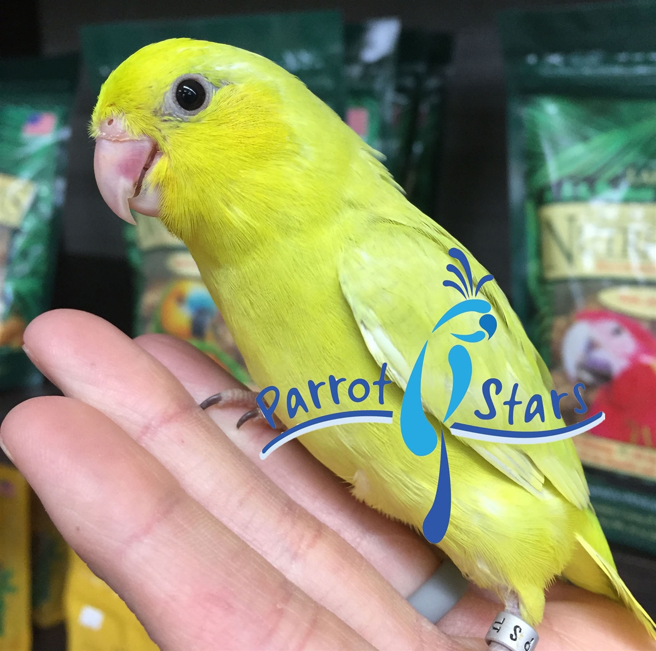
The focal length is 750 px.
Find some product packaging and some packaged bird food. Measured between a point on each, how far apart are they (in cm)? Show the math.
Product packaging: pixel (398, 100), depth ≈ 49.6 cm
Packaged bird food: pixel (151, 239), depth ≈ 50.3 cm
Gap in the image plane ≈ 18.7 cm
Depth gap = 50.3 - 49.6 = 0.7 cm
Distance = sqrt(gap in the image plane^2 + depth gap^2) = sqrt(18.7^2 + 0.7^2) = 18.7 cm
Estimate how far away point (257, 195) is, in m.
0.306
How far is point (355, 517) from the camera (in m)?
0.377
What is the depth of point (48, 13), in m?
0.562
